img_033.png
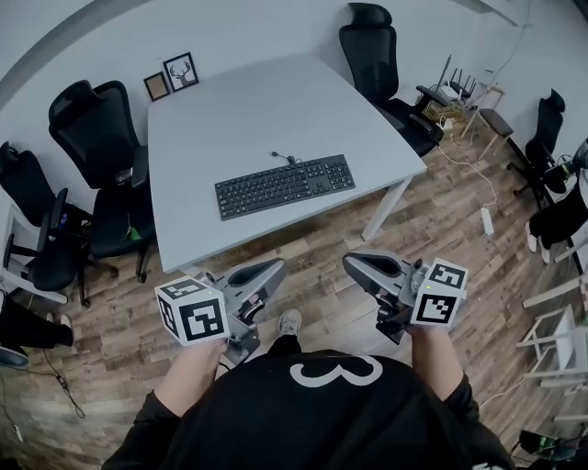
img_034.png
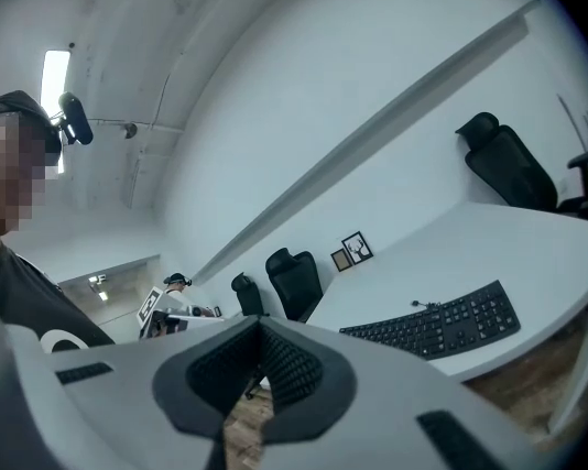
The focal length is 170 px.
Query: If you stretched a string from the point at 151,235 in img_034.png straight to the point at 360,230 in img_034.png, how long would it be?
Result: About 2.802 meters
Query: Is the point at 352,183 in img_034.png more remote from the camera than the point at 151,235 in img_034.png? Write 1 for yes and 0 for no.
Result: 0
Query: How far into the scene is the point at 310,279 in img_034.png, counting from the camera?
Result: About 1.170 meters
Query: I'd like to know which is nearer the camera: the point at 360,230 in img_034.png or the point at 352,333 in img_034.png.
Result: The point at 352,333 in img_034.png
